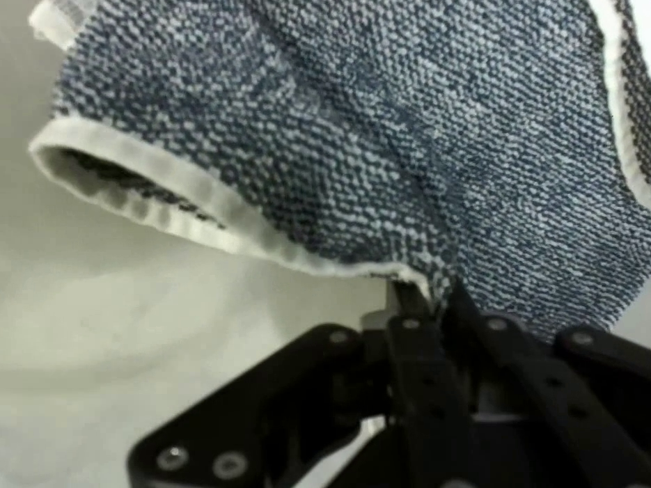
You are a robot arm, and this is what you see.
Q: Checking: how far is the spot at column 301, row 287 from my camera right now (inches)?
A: 9.0
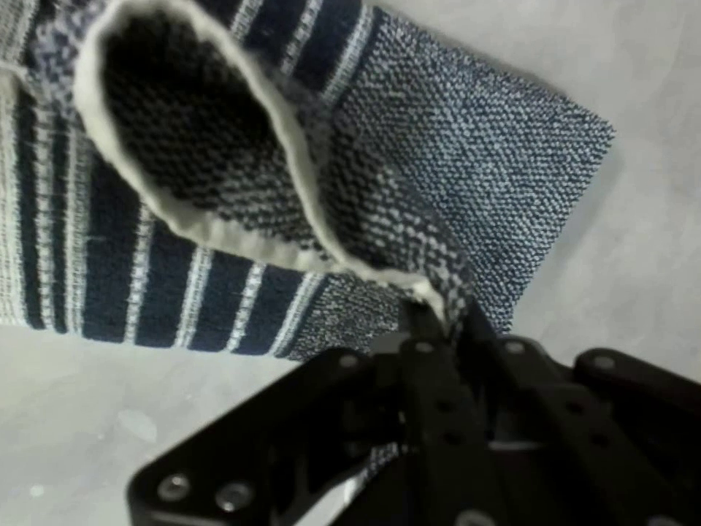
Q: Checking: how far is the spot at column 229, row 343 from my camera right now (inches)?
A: 9.0
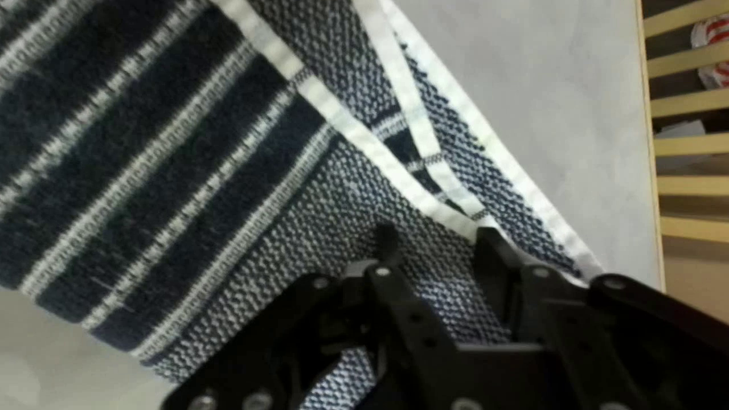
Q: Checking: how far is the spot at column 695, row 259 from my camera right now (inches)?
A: 26.7
